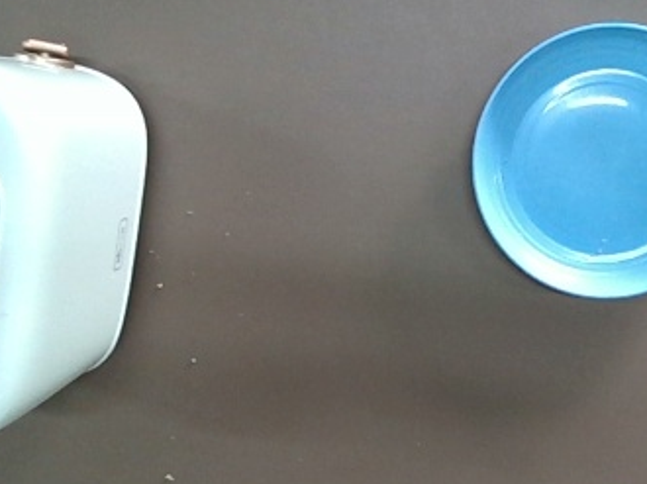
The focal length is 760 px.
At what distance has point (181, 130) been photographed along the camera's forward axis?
58.6 cm

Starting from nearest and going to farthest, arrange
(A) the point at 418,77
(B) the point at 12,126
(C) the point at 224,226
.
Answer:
(B) the point at 12,126 → (A) the point at 418,77 → (C) the point at 224,226

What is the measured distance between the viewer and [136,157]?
0.561m

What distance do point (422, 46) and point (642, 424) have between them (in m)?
0.340

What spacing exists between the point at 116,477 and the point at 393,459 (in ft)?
0.735

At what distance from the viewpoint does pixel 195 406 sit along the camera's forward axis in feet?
2.037

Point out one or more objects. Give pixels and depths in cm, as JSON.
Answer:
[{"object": "blue plate", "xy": [610, 159], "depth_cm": 53.8}, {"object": "toaster", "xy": [24, 242], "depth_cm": 44.4}]

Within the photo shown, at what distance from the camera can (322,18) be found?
21.97 inches

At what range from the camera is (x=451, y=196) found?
567 millimetres

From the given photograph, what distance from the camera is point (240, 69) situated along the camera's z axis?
0.573 meters

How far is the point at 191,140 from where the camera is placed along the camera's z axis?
586mm

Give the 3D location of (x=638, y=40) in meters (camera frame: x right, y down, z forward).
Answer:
(0.223, -0.144, 0.512)

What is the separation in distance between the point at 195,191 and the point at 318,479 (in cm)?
24.9

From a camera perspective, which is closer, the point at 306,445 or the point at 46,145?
the point at 46,145

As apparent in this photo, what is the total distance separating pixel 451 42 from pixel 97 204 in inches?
10.66

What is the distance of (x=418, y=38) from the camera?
55.1cm

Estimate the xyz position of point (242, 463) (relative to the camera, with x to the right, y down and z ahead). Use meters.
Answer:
(-0.063, 0.177, 0.624)

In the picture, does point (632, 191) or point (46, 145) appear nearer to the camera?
point (46, 145)
